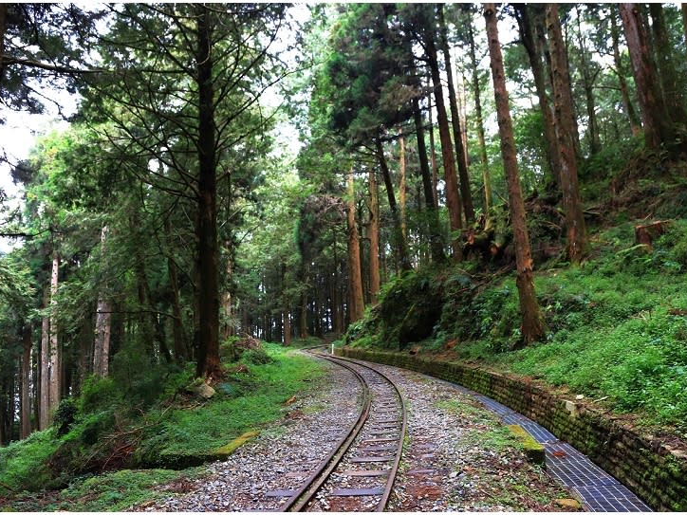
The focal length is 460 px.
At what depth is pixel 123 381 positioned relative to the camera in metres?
13.2

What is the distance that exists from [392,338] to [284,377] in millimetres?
6126

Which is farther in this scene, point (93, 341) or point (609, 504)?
point (93, 341)

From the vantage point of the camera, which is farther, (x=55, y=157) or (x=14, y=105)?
(x=55, y=157)

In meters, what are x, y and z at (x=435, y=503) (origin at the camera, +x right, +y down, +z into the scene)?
(0.92, 2.46, 4.61)

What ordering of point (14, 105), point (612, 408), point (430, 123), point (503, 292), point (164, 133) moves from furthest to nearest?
point (430, 123), point (503, 292), point (164, 133), point (14, 105), point (612, 408)

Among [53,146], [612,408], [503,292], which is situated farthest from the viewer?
[53,146]

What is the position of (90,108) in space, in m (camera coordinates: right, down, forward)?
(-5.68, -3.35, 10.32)

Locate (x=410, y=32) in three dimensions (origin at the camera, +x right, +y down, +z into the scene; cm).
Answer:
(270, -909, 1860)

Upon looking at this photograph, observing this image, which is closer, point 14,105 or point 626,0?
point 14,105

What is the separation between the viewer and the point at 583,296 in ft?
33.9

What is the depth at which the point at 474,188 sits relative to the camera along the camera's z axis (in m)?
33.7

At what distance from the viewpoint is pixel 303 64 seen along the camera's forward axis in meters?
11.3

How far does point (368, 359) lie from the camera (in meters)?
20.6

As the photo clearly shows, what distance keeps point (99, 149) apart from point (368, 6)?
1231 centimetres

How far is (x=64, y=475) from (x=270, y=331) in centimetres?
4794

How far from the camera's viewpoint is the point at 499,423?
289 inches

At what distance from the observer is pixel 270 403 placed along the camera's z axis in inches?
425

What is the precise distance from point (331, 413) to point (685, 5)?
1288cm

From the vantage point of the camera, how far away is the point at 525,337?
10.5m

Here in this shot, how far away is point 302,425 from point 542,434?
4061 millimetres

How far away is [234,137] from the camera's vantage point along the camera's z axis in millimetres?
13768

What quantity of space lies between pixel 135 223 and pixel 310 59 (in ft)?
22.9
